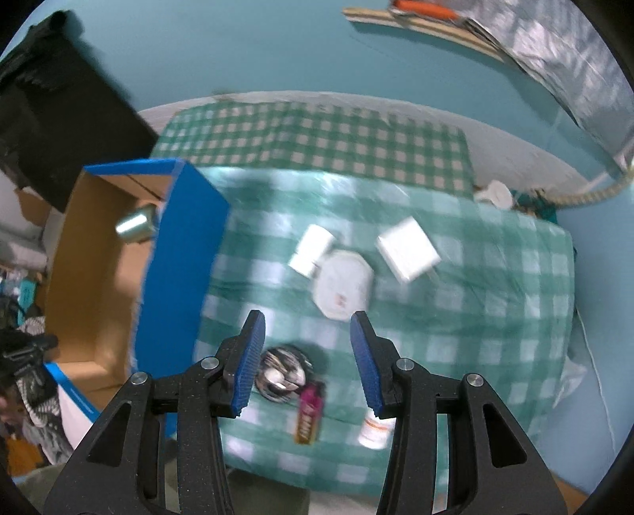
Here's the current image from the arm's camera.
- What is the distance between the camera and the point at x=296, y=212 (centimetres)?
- It's roughly 28.3 cm from the lens.
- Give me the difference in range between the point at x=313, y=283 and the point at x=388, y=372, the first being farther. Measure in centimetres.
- About 18.7 cm further away.
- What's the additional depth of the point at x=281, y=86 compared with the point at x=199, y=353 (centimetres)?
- About 42.5 cm.
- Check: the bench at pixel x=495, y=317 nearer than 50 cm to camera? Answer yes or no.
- yes
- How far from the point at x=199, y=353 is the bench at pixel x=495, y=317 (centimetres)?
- Looks like 35.9 cm.
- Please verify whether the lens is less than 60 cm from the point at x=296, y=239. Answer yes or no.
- yes
